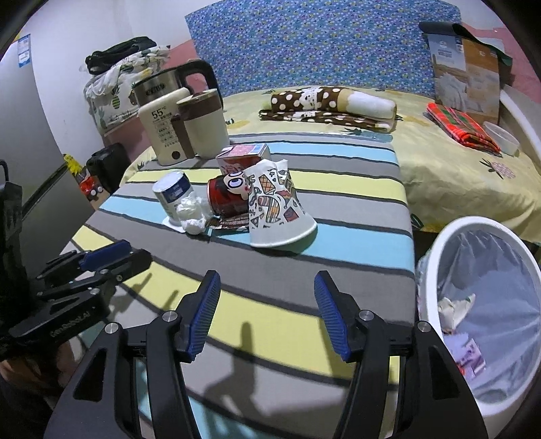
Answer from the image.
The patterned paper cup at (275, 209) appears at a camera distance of 18.5 cm.
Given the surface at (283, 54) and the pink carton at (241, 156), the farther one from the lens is the surface at (283, 54).
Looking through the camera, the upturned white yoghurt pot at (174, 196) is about 23.4 cm away.
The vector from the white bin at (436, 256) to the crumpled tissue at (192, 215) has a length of 26.3 cm.
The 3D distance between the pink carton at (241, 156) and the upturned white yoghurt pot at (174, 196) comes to 10.1 cm.
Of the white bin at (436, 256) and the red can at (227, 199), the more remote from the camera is the red can.
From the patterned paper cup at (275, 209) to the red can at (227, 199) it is 6.6 cm.
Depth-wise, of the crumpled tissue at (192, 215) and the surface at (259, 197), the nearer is the surface at (259, 197).
